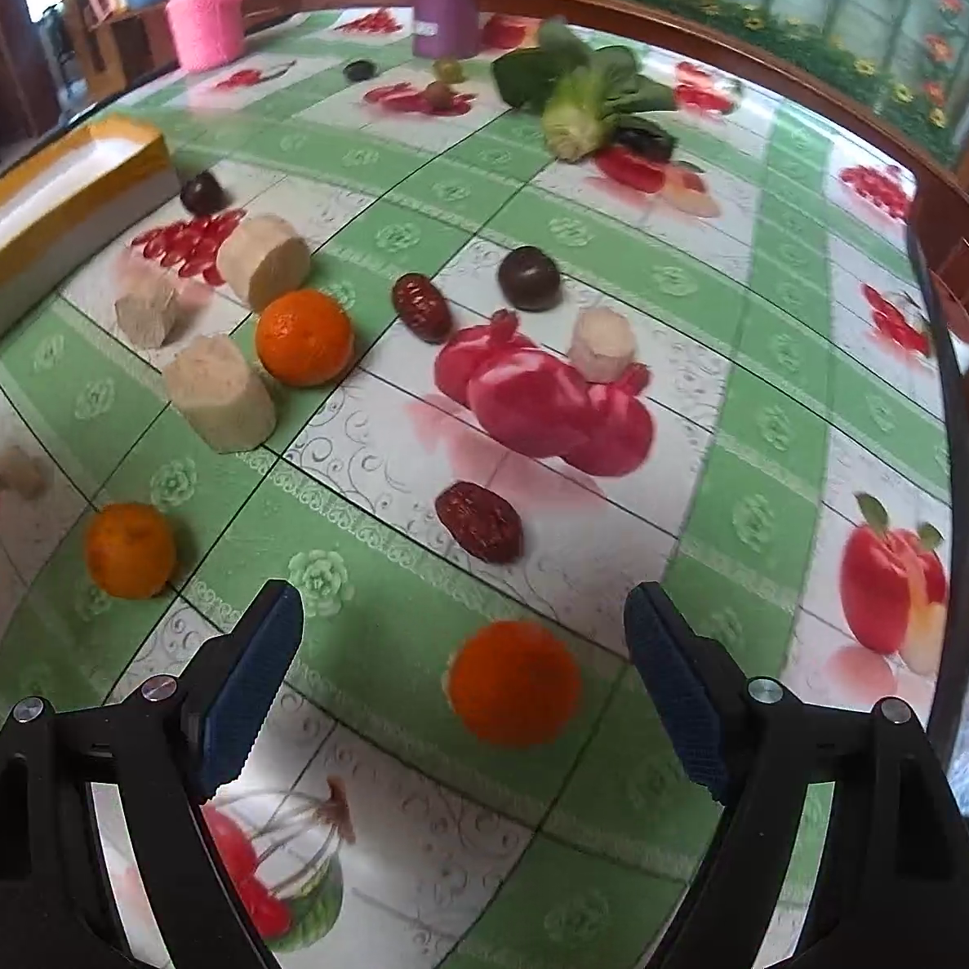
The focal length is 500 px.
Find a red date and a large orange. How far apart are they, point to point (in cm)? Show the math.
Red date: at (474, 513), depth ~ 14.8 cm
Large orange: at (302, 333), depth ~ 16.1 cm
Gap in the image plane ~ 8.2 cm
Depth gap = 16.1 - 14.8 = 1.3 cm
Straight-line distance = sqrt(gap in the image plane**2 + depth gap**2) = sqrt(8.2**2 + 1.3**2) = 8.3 cm
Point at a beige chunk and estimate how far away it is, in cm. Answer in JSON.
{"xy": [211, 384], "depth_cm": 14.6}
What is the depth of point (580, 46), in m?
0.239
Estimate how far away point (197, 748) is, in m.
0.061
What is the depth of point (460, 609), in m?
0.148
